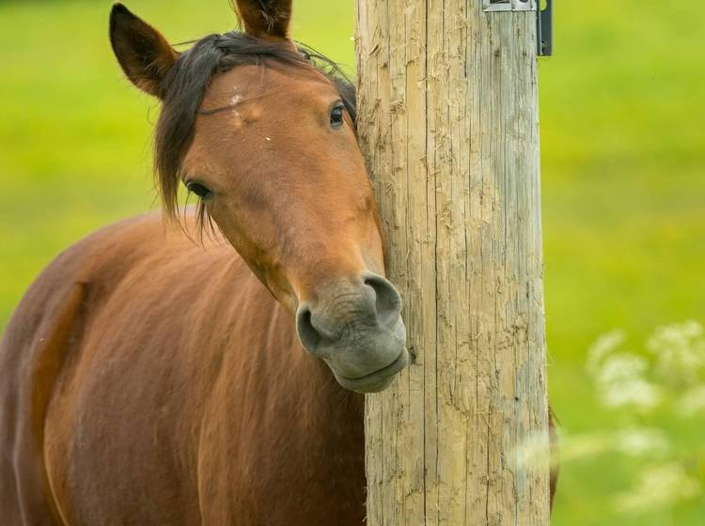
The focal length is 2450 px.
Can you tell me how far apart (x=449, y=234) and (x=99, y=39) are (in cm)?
6192

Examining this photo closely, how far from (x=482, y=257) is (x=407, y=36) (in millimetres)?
605

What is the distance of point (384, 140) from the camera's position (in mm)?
6520

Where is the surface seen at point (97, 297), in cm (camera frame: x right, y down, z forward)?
(-113, 15, 1087)

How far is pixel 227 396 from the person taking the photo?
7.90 metres

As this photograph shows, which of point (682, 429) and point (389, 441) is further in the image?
point (682, 429)

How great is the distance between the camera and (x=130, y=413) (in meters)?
9.41

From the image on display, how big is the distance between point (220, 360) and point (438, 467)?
2036 mm

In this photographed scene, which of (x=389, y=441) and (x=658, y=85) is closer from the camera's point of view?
(x=389, y=441)

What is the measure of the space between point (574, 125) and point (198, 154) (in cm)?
4374

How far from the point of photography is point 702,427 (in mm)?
13961

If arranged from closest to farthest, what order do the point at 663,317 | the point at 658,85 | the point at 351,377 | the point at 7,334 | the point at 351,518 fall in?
the point at 351,377 → the point at 351,518 → the point at 7,334 → the point at 663,317 → the point at 658,85

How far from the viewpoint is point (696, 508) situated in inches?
477

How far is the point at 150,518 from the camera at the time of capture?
29.7 ft

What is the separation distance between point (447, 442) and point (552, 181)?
3765 centimetres

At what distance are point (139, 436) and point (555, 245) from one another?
26.8m

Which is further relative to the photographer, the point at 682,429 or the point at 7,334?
the point at 682,429

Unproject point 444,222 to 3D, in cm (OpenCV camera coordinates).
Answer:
(24, -11, 631)

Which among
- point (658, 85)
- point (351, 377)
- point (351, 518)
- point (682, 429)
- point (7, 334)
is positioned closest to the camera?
point (351, 377)

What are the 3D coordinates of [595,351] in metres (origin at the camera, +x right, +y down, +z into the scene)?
(0.75, 0.28, 7.59)

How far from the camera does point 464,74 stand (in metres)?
6.23

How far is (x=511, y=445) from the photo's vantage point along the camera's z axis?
637 cm

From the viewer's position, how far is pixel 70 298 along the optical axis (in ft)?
35.8
